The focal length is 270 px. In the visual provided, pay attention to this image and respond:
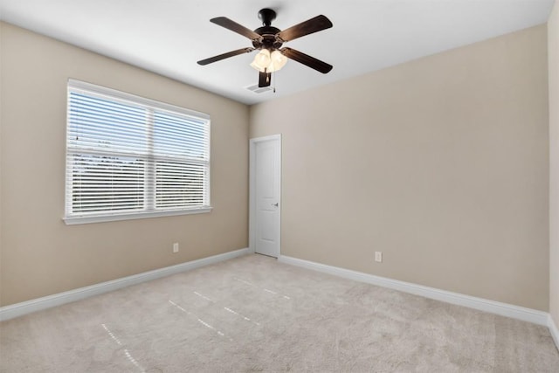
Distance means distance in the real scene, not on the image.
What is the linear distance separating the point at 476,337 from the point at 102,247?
3.82 m

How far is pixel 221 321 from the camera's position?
250cm

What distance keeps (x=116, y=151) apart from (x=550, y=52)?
175 inches

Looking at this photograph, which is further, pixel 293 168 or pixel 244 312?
pixel 293 168

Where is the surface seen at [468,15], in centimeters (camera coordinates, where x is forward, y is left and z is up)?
(236, -164, 148)

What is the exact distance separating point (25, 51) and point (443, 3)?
3.79 metres

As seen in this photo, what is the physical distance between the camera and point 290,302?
2.92 m

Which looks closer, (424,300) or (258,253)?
(424,300)

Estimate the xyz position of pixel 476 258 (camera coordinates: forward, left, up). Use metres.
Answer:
(2.78, -2.01, -0.73)

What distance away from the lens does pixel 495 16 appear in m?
2.37

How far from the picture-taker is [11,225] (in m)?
2.54

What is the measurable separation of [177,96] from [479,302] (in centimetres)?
441

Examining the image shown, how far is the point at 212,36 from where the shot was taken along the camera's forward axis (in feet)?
8.87

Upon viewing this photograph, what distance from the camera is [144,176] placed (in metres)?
3.57

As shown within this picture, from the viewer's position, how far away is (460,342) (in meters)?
2.18

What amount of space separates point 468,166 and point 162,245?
382 cm

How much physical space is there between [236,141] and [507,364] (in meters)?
4.23

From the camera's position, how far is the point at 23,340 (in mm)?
2178

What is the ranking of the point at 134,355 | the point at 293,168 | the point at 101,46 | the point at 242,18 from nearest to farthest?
the point at 134,355 → the point at 242,18 → the point at 101,46 → the point at 293,168

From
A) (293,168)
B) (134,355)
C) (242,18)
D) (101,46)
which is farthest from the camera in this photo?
(293,168)

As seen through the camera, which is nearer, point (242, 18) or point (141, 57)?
point (242, 18)

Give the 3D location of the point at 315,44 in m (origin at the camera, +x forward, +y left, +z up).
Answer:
(2.86, -0.38, 1.49)

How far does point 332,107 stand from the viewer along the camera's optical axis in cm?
390
